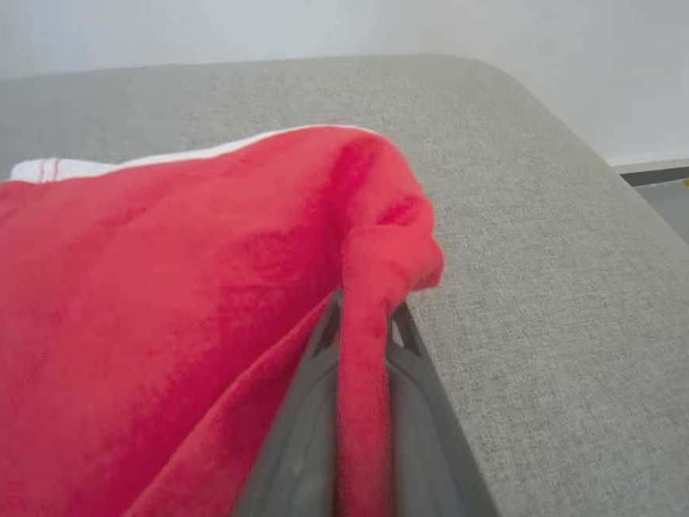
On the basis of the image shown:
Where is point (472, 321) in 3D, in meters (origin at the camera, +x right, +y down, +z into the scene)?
(0.055, 0.026, 0.159)

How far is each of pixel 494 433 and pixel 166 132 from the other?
0.823ft

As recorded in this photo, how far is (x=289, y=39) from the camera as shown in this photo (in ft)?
1.565

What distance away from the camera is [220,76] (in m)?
0.323

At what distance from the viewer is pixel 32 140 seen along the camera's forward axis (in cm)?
25.3

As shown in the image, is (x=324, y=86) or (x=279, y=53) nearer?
(x=324, y=86)

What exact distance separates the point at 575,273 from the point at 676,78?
0.643m

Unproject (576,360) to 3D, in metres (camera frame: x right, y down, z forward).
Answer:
(0.095, 0.042, 0.147)

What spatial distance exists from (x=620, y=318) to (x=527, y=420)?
0.073m

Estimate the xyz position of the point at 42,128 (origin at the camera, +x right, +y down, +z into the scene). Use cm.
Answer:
(-19.2, -8.2, 26.5)

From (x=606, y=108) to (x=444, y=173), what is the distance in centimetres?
54.9

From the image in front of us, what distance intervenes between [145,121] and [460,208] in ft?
0.685

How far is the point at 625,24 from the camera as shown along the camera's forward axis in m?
0.509

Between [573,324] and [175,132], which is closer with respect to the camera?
[573,324]

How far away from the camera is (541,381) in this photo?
5.53 inches

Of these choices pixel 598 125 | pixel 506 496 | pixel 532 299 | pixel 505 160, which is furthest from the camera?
pixel 598 125

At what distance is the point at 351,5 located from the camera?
0.461 m

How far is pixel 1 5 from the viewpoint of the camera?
419mm

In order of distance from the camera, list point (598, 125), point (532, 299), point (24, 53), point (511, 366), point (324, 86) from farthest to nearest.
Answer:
point (598, 125) > point (24, 53) > point (324, 86) > point (532, 299) > point (511, 366)

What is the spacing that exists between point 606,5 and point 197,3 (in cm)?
50.7

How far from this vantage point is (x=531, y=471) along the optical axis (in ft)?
0.391

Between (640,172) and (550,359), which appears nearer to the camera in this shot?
(550,359)

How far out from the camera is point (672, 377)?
0.141m
